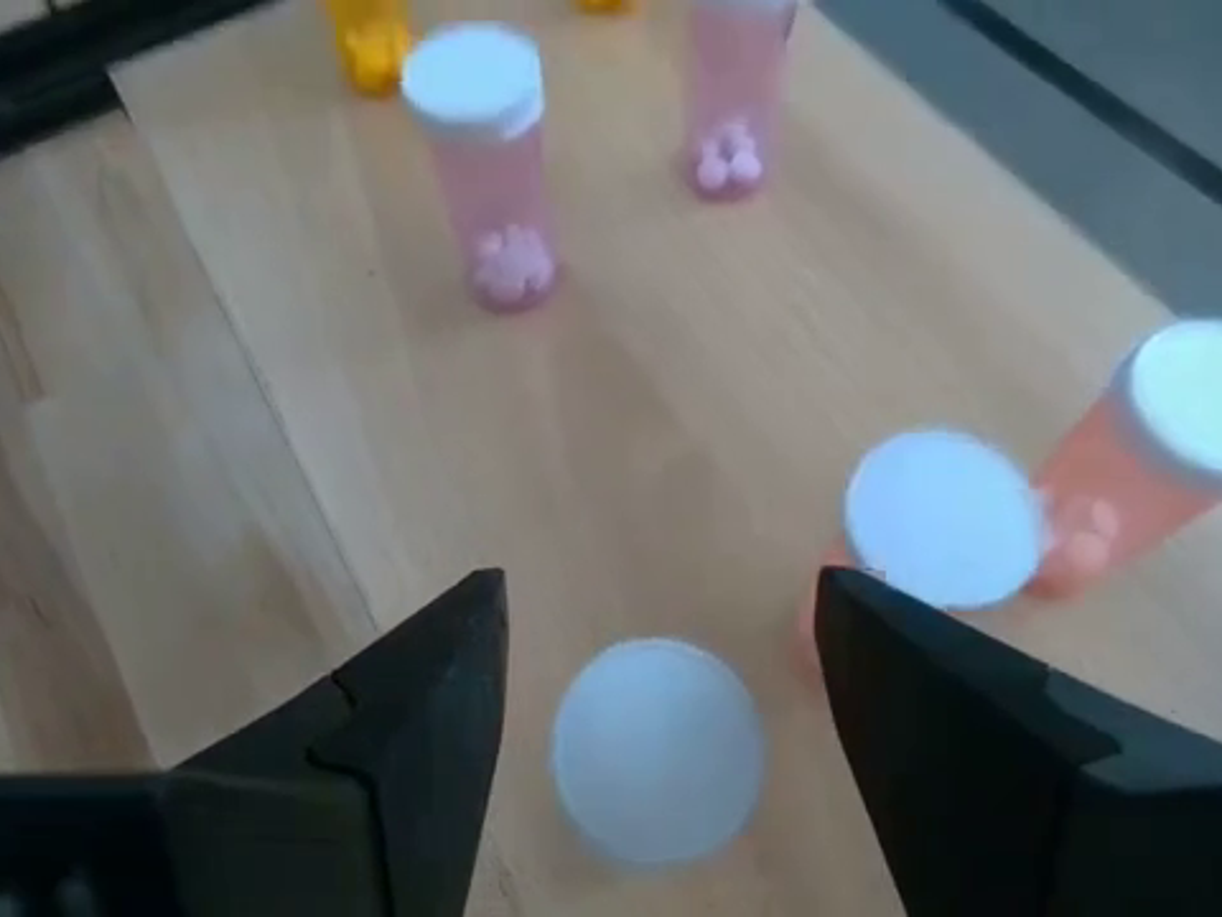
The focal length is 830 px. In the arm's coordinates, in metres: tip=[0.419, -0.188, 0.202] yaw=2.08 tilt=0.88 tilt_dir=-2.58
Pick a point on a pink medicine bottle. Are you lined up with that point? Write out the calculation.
Pink medicine bottle: pixel (469, 80)
Going straight down, the gripper lands at: (669, 703)
Gap right in the picture ≈ -0.034 m
Gap up in the picture ≈ 0.099 m
Picture right, in the arm's axes = (cos(yaw), sin(yaw)) = (cos(2.08), sin(2.08)) = (-0.487, 0.873)
Picture up, in the arm's axes = (-sin(yaw), cos(yaw)) = (-0.873, -0.487)
Move = gap right × picture right + gap up × picture up = -0.034 × (-0.487, 0.873) + 0.099 × (-0.873, -0.487) = (-0.070, -0.078) m
Target = tip + move = (0.419, -0.188) + (-0.070, -0.078) = (0.349, -0.266) m
Distance to move = √((-0.070)² + (-0.078)²) = 0.105 m
Lined up (within 0.02 m)? 0.105 ≥ 0.02, so no
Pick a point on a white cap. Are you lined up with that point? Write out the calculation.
White cap: pixel (658, 729)
Going straight down, the gripper lands at: (669, 703)
Gap right in the picture ≈ -0.003 m
Gap up in the picture ≈ -0.018 m
Picture right, in the arm's axes = (cos(yaw), sin(yaw)) = (cos(2.08), sin(2.08)) = (-0.487, 0.873)
Picture up, in the arm's axes = (-sin(yaw), cos(yaw)) = (-0.873, -0.487)
Move = gap right × picture right + gap up × picture up = -0.003 × (-0.487, 0.873) + (-0.018) × (-0.873, -0.487) = (0.017, 0.006) m
Target = tip + move = (0.419, -0.188) + (0.017, 0.006) = (0.436, -0.182) m
Distance to move = √(0.017² + 0.006²) = 0.018 m
Lined up (within 0.02 m)? 0.018 < 0.02, so yes
